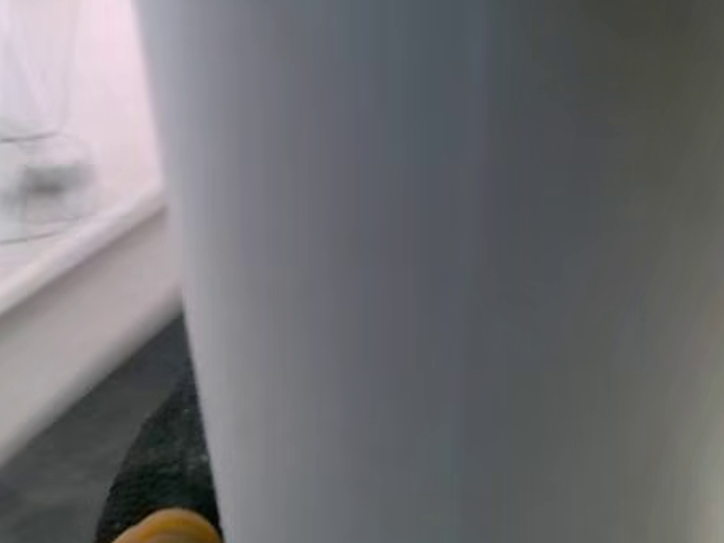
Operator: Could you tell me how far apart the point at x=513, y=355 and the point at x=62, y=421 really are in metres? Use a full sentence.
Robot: Measured in 3D, the distance from the point at x=513, y=355 to the point at x=62, y=421 is 0.324 meters.
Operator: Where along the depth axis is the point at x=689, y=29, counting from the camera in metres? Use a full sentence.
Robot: The camera sees the point at x=689, y=29 at a depth of 0.037 meters.
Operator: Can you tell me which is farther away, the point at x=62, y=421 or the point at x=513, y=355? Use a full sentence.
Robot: Ranking the point at x=62, y=421 and the point at x=513, y=355 by depth, the farther comes out as the point at x=62, y=421.
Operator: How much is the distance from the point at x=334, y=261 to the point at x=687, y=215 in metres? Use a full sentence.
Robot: The point at x=687, y=215 lies at a distance from the point at x=334, y=261 of about 0.023 meters.
